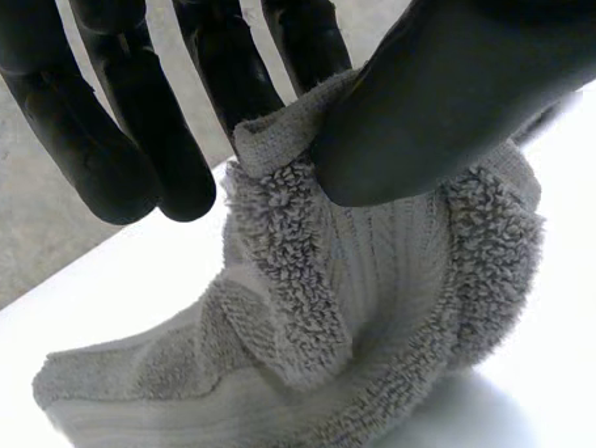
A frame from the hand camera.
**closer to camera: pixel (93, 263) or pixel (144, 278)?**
Pixel (144, 278)

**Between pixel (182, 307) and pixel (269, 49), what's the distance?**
43.9 centimetres

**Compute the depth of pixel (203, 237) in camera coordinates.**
49.1 centimetres

